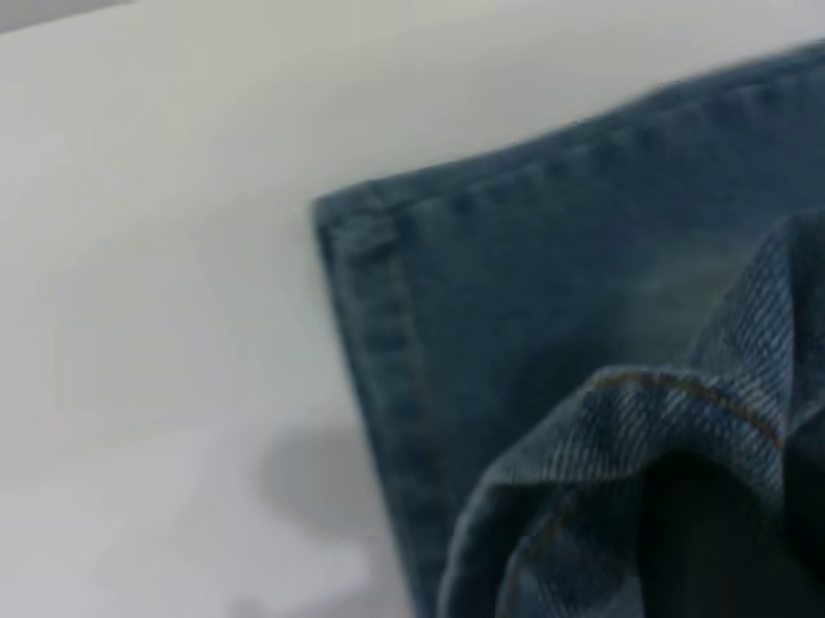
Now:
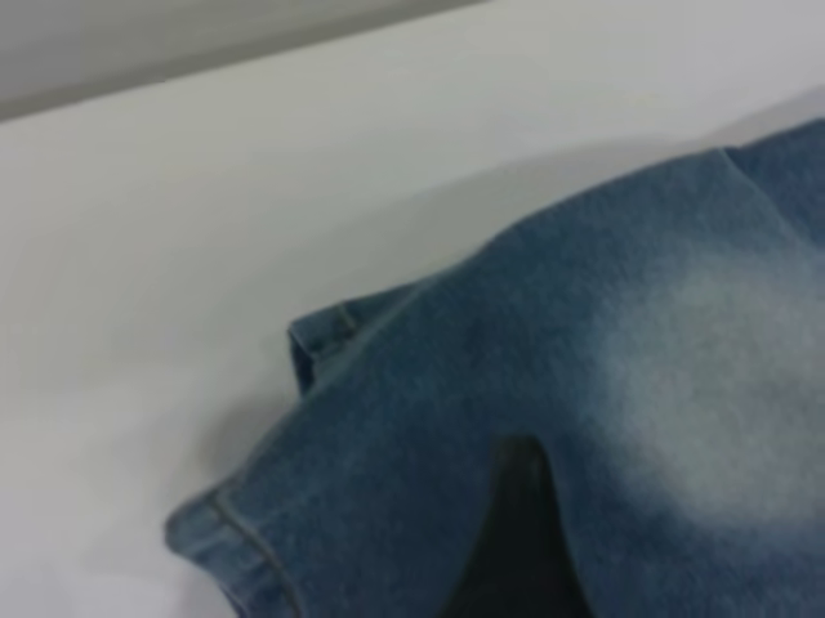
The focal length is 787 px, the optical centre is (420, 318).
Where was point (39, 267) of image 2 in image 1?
[70, 164]
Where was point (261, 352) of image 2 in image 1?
[281, 250]
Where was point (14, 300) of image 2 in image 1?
[45, 195]
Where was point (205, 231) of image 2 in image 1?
[230, 133]
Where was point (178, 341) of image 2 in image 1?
[201, 238]
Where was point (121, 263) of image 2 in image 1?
[148, 162]
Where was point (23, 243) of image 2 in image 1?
[56, 142]
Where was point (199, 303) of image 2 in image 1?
[222, 202]
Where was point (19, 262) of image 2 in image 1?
[51, 159]
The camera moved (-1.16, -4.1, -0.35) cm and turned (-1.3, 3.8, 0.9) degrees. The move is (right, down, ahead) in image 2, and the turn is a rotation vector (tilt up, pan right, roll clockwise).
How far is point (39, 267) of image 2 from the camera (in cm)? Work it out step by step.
In image 1: (70, 164)
Lens distortion: small
With the camera's turn undone = (70, 164) rotated by (1.3, -3.8, -0.9) degrees = (1, 146)
Disparity in y = 146 − 267 = -121 px
Pixels from centre = 146 − 318 = -172 px
Depth = (focal length × move down − pixels from centre × move ahead) ÷ disparity = (787 × (-4.1) − (-172) × (-0.35)) ÷ (-121) = (-3226.7 − 60.2) ÷ (-121) = -3286.9 ÷ (-121) = 27.2 cm
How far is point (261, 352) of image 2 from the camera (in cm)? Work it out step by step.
In image 1: (281, 250)
Lens distortion: small
With the camera's turn undone = (281, 250) rotated by (1.3, -3.8, -0.9) degrees = (225, 234)
Disparity in y = 234 − 352 = -118 px
Pixels from centre = 234 − 318 = -84 px
Depth = (focal length × move down − pixels from centre × move ahead) ÷ disparity = (787 × (-4.1) − (-84) × (-0.35)) ÷ (-118) = (-3226.7 − 29.4) ÷ (-118) = -3256.1 ÷ (-118) = 27.6 cm
